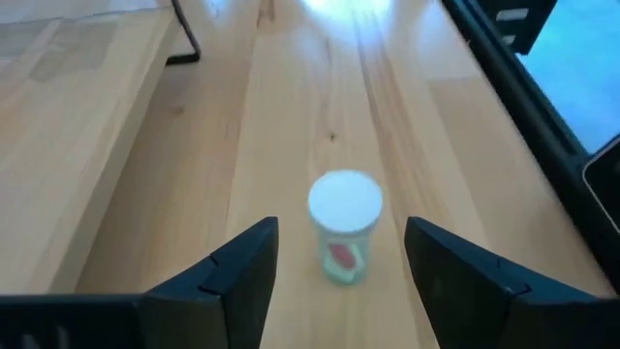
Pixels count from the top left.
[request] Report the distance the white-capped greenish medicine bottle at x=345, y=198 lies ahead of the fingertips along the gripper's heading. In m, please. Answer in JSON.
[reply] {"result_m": 0.009}
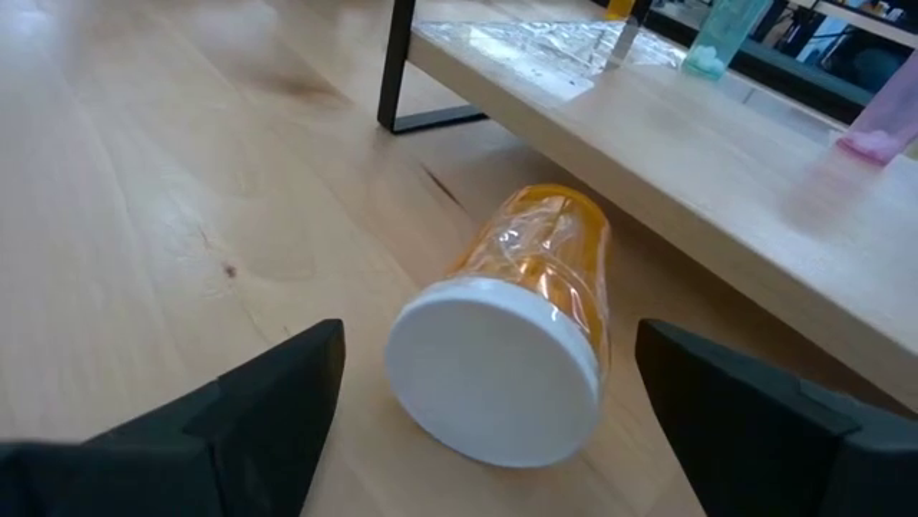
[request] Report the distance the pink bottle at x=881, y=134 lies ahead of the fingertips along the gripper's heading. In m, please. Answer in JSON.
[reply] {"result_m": 0.121}
